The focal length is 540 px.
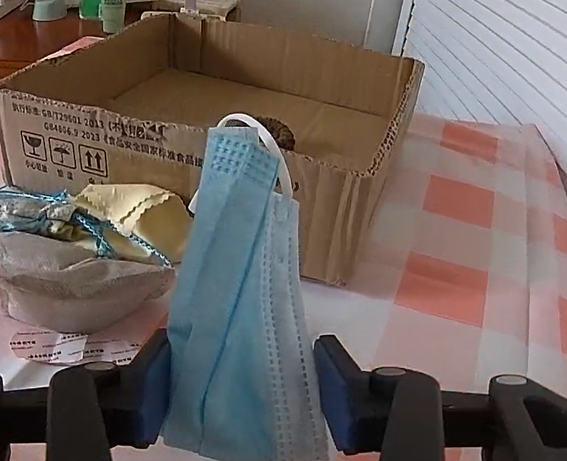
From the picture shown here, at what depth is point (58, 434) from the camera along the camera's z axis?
7.0cm

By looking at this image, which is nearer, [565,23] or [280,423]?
[280,423]

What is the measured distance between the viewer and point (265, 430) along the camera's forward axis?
11.9 centimetres

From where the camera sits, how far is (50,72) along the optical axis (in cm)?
36.9

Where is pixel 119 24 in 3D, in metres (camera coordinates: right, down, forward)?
(-0.257, -0.325, 0.800)

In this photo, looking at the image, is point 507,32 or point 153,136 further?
point 507,32

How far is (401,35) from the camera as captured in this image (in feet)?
3.477

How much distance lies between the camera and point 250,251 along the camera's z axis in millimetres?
120

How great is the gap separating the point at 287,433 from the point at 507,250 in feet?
0.989

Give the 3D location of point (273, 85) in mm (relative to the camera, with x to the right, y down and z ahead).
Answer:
(-9, -140, 519)

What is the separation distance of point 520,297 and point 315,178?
0.542 feet

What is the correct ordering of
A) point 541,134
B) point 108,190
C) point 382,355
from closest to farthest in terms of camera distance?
point 382,355 < point 108,190 < point 541,134

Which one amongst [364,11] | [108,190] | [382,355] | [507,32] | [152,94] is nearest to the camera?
[382,355]

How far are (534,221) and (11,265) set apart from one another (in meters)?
0.373

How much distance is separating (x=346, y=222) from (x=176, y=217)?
0.096 m

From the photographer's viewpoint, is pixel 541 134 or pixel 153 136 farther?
pixel 541 134

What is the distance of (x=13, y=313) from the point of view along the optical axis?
25.7cm

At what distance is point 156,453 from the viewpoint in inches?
8.76

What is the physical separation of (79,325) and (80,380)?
0.595ft

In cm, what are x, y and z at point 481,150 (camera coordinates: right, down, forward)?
(18.8, -7.5, 49.4)

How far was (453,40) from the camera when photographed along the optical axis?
81.5 centimetres

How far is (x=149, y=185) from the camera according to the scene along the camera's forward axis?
309 mm

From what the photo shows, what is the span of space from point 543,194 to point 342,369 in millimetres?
410
